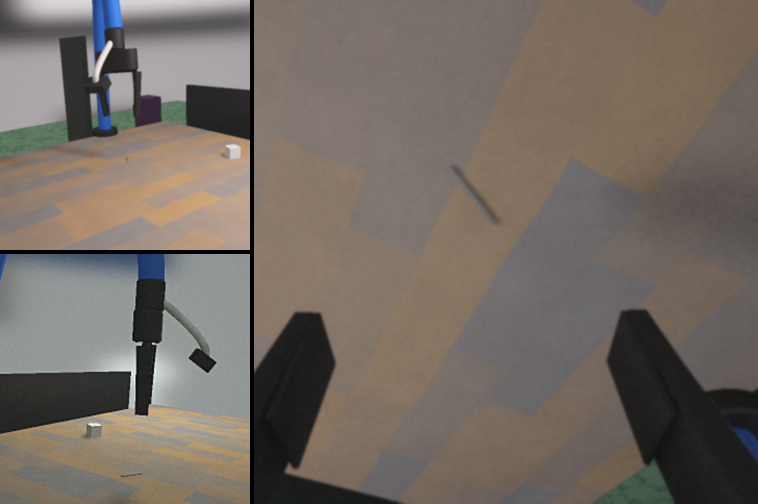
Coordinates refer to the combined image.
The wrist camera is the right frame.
[request] What's the z-distance of the spot at pixel 545,430 from the camera?
[A] 59.2 cm
[B] 165.7 cm
[C] 35.4 cm
[D] 99.1 cm
[reply] C
[request] the depth at the spot at pixel 615,63?
[A] 18.7 cm
[B] 12.9 cm
[C] 27.0 cm
[reply] A
[request] How far back is the spot at pixel 634,176 relative to the spot at pixel 316,73, as seen by the camera?
[A] 3.7 cm
[B] 2.2 cm
[C] 6.2 cm
[reply] A
[request] Estimate how far the spot at pixel 615,63 lies from the spot at pixel 396,210 in the physical scene.
[A] 22.0 cm
[B] 13.9 cm
[C] 5.5 cm
[D] 8.7 cm
[reply] B
[request] Tell me the distance between the camera and the spot at pixel 699,85.
[A] 19.4 cm
[B] 5.9 cm
[C] 10.7 cm
[D] 3.2 cm
[reply] A
[request] Tell me the distance from the viewpoint to the spot at pixel 371,217.
[A] 13.8 cm
[B] 22.7 cm
[reply] B
[request] What is the distance between the camera and the spot at pixel 396,210?
[A] 22.5 cm
[B] 10.7 cm
[C] 5.0 cm
[reply] A
[request] how far away is the spot at pixel 316,73 from the spot at pixel 371,217
[A] 27.0 cm
[B] 49.4 cm
[C] 14.8 cm
[D] 8.1 cm
[reply] D
